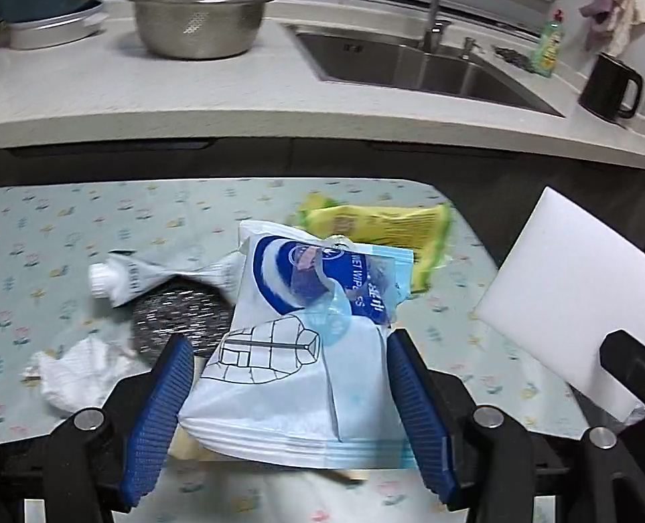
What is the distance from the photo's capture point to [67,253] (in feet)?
1.183

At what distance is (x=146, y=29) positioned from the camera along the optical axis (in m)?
0.560

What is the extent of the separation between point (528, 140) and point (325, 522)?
0.659 metres

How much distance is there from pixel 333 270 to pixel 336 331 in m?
0.025

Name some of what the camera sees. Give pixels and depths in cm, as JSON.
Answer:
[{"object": "yellow wrapper", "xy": [379, 223], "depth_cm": 35.2}, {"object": "crumpled tissue", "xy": [80, 371], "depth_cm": 26.7}, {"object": "squeezed tube", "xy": [144, 277], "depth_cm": 29.0}, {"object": "steel scourer", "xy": [178, 321], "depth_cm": 29.0}]

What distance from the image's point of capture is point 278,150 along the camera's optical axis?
21.66 inches

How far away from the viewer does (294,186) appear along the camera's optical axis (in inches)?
19.52

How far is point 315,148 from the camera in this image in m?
0.563

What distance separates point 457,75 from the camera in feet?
3.260

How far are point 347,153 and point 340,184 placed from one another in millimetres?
86

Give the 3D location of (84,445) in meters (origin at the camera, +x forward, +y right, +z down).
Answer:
(0.062, -0.043, 0.036)

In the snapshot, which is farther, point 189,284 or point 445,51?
point 445,51

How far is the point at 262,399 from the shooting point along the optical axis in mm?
106

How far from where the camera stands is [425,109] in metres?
0.594

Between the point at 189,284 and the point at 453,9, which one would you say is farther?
the point at 453,9

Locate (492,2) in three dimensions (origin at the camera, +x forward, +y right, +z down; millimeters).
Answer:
(1033, 559, -797)

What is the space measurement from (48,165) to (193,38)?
307 millimetres
